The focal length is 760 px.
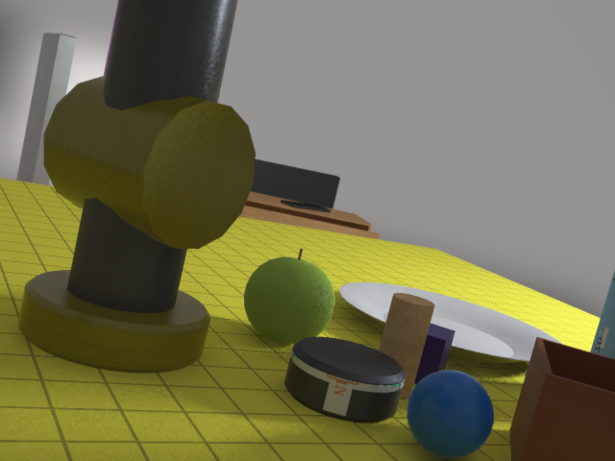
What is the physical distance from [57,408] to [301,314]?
0.245m

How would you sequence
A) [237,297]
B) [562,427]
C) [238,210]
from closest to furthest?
[562,427]
[238,210]
[237,297]

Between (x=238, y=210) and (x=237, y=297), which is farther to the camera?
(x=237, y=297)

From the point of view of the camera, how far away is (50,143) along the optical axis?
0.545 metres

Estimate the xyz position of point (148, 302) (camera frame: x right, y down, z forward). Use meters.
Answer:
(-0.113, 0.051, 0.541)

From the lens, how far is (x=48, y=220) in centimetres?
94.9

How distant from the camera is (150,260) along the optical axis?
53.4 cm

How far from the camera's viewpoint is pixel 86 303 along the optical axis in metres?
0.532

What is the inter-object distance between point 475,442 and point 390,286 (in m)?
0.462

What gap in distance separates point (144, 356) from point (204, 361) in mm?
69

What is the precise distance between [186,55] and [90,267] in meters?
0.162

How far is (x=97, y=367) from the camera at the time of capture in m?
0.512

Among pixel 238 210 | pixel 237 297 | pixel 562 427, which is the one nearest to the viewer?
pixel 562 427

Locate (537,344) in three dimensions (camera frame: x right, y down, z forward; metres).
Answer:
(0.168, 0.083, 0.559)

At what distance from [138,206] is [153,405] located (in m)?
0.127

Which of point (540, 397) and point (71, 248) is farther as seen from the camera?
point (71, 248)

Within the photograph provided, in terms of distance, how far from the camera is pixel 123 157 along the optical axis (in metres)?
0.495

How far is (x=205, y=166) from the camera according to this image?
523mm

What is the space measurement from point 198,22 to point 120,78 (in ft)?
0.214

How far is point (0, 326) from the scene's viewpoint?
0.548 meters

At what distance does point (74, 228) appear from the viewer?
0.941 meters

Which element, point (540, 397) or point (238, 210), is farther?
point (238, 210)

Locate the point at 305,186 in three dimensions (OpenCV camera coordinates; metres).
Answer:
(-0.009, -0.154, 2.684)
